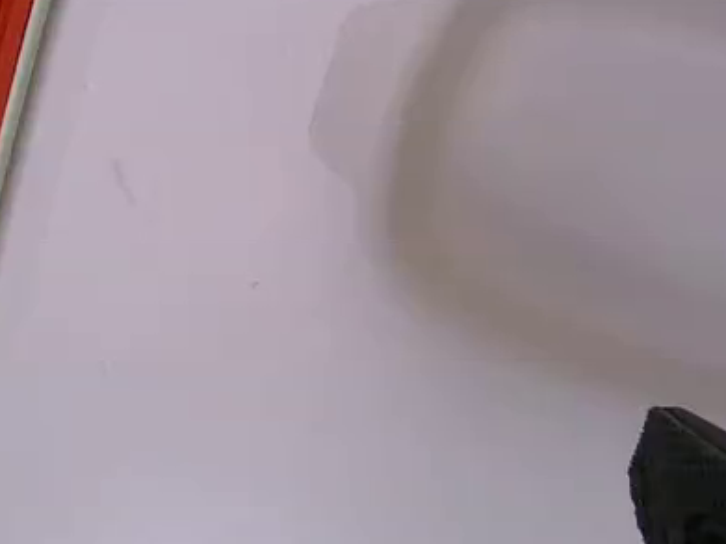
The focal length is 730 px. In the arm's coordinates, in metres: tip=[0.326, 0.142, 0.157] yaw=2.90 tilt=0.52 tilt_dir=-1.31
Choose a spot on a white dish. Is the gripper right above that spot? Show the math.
White dish: pixel (634, 162)
Going straight down, the gripper lands at: (420, 276)
Error right in the picture ≈ 0.076 m
Error up in the picture ≈ 0.042 m
Picture right, in the arm's axes = (cos(yaw), sin(yaw)) = (cos(2.90), sin(2.90)) = (-0.971, 0.239)
Picture up, in the arm's axes = (-sin(yaw), cos(yaw)) = (-0.239, -0.971)
Move = error right · picture right + error up · picture up = 0.076 · (-0.971, 0.239) + 0.042 · (-0.239, -0.971) = (-0.084, -0.023) m
Target = tip + move = (0.326, 0.142) + (-0.084, -0.023) = (0.242, 0.119) m
Distance to move = √((-0.084)² + (-0.023)²) = 0.087 m
Lined up (within 0.02 m)? 0.087 ≥ 0.02, so no
